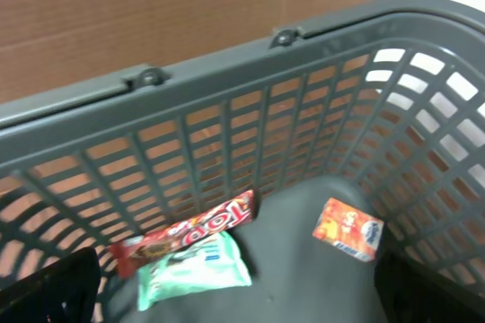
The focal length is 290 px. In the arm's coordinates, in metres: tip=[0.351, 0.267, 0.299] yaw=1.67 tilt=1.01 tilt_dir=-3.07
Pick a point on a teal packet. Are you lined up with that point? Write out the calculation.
Teal packet: pixel (203, 268)
Where the gripper would land, going straight down: (220, 318)
Gap right in the picture ≈ -0.021 m
Gap up in the picture ≈ 0.046 m
Picture right, in the arm's axes = (cos(yaw), sin(yaw)) = (cos(1.67), sin(1.67)) = (-0.099, 0.995)
Picture up, in the arm's axes = (-sin(yaw), cos(yaw)) = (-0.995, -0.099)
Move = gap right × picture right + gap up × picture up = -0.021 × (-0.099, 0.995) + 0.046 × (-0.995, -0.099) = (-0.044, -0.025) m
New position = tip + move = (0.351, 0.267) + (-0.044, -0.025) = (0.307, 0.242) m
Distance to move = √((-0.044)² + (-0.025)²) = 0.051 m
Lined up (within 0.02 m)? 0.051 ≥ 0.02, so no
